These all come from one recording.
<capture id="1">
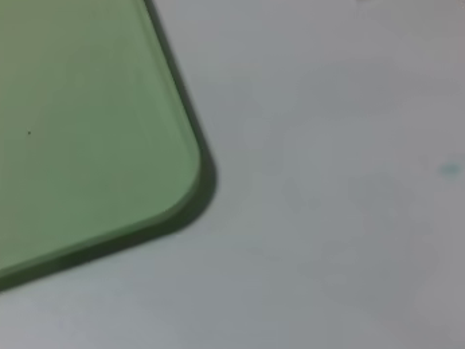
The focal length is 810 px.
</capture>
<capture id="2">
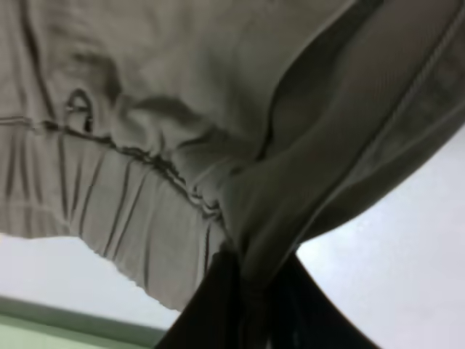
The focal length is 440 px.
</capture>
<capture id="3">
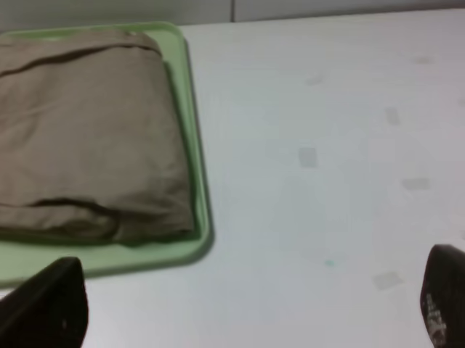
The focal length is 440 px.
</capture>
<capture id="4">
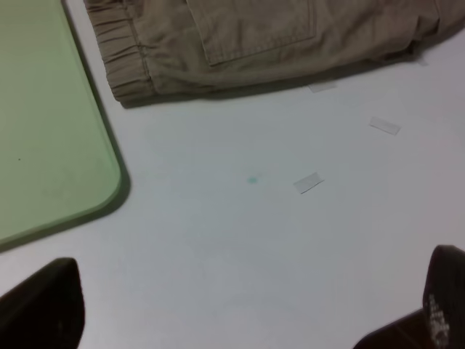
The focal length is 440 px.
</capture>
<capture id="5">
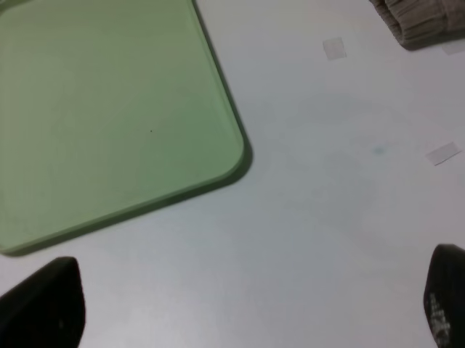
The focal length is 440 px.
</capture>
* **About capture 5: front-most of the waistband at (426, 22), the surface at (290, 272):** The surface at (290, 272).
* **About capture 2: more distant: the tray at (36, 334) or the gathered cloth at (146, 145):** The tray.
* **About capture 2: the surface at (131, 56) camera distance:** 206 mm.
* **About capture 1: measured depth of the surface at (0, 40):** 491 mm.
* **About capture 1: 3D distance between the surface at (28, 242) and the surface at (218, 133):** 116 mm.
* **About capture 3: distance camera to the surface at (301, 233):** 451 mm.
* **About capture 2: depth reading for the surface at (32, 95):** 222 mm.
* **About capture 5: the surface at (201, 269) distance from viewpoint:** 377 mm.
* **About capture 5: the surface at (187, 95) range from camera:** 473 mm.
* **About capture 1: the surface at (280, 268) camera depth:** 394 mm.
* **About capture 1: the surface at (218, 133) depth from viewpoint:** 442 mm.
